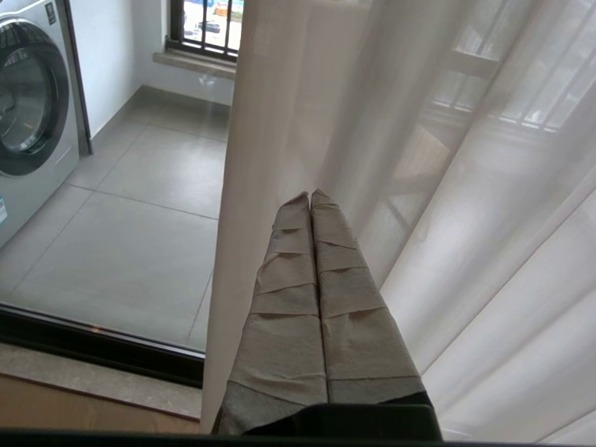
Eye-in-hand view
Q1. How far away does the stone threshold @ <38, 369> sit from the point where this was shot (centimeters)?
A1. 104.6

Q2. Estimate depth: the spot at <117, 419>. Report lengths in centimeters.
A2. 100.8

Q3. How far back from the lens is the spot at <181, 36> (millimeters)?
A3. 2003

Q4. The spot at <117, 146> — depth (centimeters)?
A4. 177.2

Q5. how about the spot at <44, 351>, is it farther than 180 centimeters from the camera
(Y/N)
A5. N

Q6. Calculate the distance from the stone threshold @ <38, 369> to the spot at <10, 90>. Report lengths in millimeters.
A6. 804

